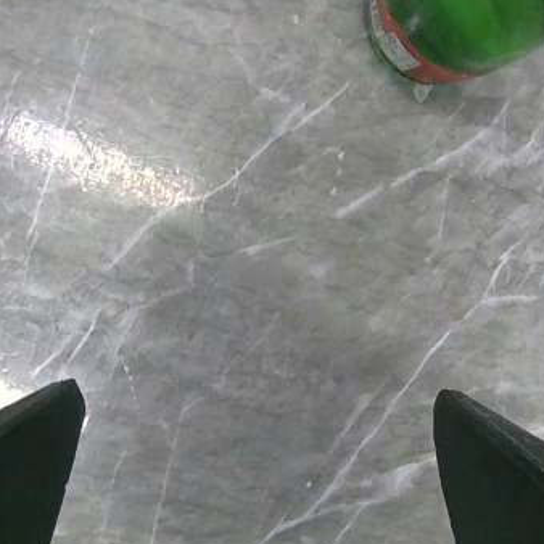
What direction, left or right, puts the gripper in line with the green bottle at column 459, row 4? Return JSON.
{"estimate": "right"}
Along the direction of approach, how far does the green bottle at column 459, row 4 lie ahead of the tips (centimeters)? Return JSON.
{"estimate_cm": 13.2}
